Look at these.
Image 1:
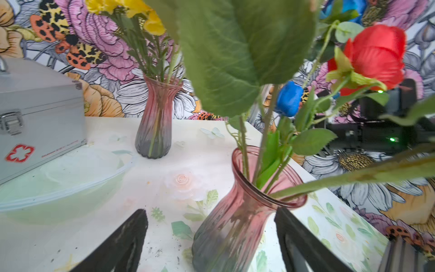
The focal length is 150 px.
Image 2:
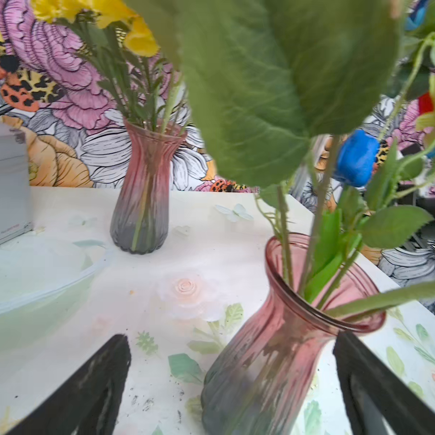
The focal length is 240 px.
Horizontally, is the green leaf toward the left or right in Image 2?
right
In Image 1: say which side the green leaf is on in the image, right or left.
right
